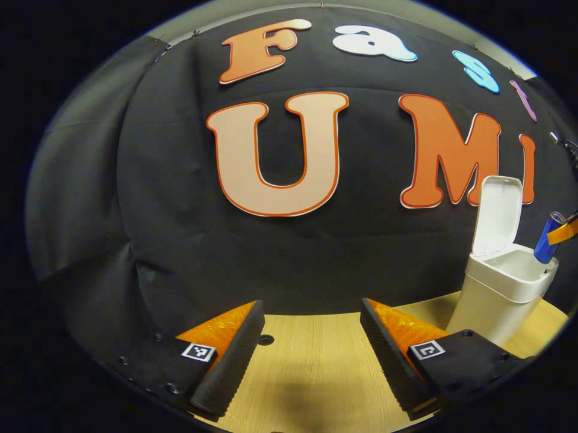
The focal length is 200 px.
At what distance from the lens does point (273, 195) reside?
1.394ft

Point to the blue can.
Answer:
(543, 246)

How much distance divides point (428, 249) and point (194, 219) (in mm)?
619

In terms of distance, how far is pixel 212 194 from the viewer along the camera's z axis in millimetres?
464

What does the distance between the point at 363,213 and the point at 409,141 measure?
22.0cm

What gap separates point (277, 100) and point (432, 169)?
0.402m

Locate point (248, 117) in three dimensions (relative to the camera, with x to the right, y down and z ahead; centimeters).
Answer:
(-10.0, -26.1, 39.0)

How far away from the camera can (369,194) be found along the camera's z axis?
0.391m

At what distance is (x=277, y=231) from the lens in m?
0.448

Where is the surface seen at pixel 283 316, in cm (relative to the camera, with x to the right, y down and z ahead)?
(-2.9, 37.8, 56.8)

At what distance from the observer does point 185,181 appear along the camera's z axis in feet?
1.429

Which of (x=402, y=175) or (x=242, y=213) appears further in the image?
(x=242, y=213)

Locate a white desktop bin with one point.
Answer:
(503, 287)

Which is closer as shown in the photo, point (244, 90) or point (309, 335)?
point (244, 90)

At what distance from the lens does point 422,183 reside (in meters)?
0.357

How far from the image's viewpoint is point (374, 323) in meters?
0.097

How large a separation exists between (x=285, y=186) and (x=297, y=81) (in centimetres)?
29.7

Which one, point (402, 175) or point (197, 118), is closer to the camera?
point (402, 175)

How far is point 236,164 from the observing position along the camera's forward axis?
0.423m
